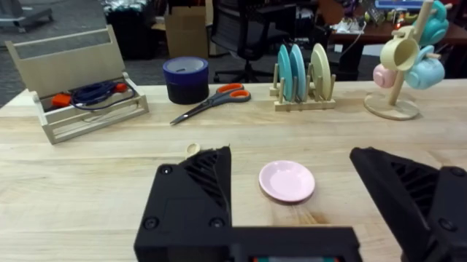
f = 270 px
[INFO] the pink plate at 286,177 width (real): 3.1in
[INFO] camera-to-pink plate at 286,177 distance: 15.6in
